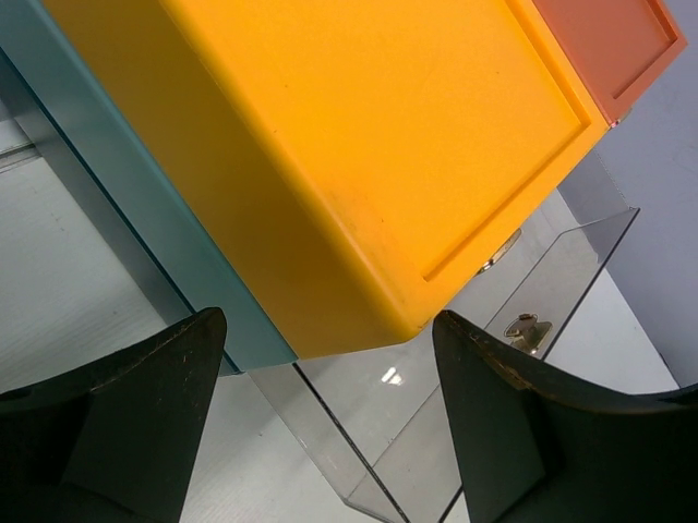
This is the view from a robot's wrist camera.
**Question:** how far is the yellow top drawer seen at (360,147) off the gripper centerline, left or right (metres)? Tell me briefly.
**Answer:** 0.010 metres right, more or less.

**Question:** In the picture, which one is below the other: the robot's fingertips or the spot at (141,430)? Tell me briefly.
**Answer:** In the picture, the spot at (141,430) is below the robot's fingertips.

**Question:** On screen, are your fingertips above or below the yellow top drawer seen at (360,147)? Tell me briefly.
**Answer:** In the picture, the fingertips are below the yellow top drawer seen at (360,147).

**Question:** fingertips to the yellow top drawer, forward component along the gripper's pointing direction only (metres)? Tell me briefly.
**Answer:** About 0.023 metres, forward only.

